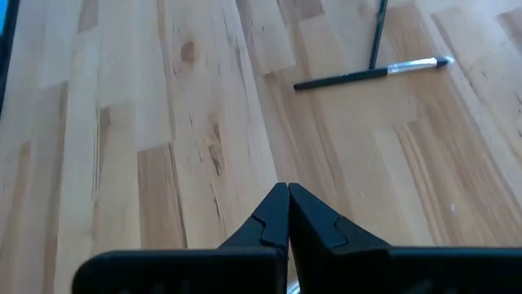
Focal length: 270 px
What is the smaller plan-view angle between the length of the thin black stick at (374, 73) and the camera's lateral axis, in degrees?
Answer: 4
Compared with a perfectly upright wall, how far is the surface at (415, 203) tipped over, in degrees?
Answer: 90
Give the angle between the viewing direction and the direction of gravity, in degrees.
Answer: 23
